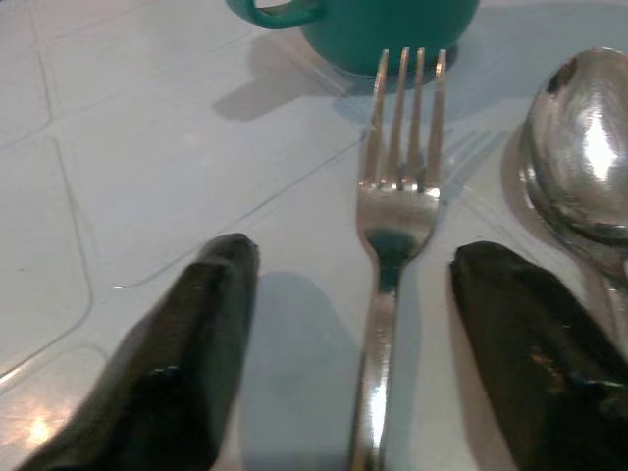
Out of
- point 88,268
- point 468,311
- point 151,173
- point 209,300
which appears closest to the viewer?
point 209,300

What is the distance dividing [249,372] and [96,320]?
45mm

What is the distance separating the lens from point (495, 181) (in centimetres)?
11.8

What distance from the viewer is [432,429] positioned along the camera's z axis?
0.264ft

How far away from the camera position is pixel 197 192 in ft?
0.42

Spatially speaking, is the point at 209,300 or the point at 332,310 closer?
the point at 209,300

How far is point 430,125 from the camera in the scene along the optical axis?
13.7 centimetres

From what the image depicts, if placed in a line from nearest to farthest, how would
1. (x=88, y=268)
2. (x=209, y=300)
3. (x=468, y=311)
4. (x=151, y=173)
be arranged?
(x=209, y=300) < (x=468, y=311) < (x=88, y=268) < (x=151, y=173)

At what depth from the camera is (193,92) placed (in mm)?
167

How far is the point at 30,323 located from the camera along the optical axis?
0.343ft

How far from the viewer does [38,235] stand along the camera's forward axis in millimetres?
124

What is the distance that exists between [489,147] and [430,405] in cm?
8.4

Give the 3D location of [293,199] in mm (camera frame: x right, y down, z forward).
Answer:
(-6, -9, 123)

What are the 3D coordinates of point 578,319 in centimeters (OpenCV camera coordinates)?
(4.4, 1.5, 6.5)

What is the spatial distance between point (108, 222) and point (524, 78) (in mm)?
156

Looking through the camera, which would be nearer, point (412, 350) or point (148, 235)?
point (412, 350)

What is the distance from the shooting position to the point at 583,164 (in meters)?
0.10

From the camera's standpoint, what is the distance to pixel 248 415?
0.09 m

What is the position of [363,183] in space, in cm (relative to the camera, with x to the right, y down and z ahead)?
(1.6, -1.4, 12.2)

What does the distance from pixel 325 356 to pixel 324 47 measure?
4.57 inches

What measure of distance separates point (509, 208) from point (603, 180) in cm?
2.3

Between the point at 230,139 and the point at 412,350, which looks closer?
the point at 412,350

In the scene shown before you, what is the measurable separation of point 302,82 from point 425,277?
100mm
